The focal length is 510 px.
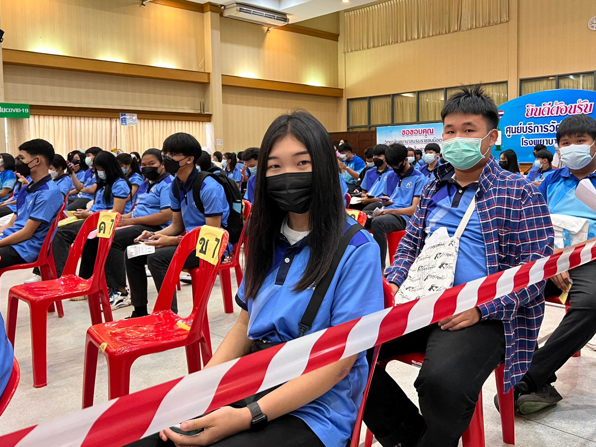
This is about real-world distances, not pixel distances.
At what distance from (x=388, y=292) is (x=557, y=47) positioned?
14665mm

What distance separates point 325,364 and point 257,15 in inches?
621

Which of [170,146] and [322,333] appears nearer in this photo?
[322,333]

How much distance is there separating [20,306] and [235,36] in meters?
13.6

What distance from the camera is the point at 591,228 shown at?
2.81 meters

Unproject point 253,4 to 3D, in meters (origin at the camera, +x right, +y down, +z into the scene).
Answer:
(-1.32, -6.48, 14.94)

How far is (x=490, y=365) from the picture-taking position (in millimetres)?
1737

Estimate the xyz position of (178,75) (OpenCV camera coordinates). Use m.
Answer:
(-3.52, -4.35, 14.86)

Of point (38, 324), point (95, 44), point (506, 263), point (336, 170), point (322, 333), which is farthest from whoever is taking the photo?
point (95, 44)

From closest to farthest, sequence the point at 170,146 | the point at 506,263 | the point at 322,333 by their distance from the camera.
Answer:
1. the point at 322,333
2. the point at 506,263
3. the point at 170,146

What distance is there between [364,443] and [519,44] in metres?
15.1

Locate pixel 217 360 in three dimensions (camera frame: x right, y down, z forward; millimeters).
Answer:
(-234, 398, 1469)

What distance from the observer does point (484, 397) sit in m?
2.53

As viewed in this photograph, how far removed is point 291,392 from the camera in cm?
121

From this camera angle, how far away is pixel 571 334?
2.26 metres

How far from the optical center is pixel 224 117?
1627 cm

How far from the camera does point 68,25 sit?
1307 centimetres

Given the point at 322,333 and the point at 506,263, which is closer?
the point at 322,333

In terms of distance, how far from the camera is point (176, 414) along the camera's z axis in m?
0.94

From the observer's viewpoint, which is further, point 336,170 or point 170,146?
point 170,146

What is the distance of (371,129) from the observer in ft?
59.2

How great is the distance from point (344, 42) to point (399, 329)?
19.1 m

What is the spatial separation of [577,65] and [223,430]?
15.2 metres
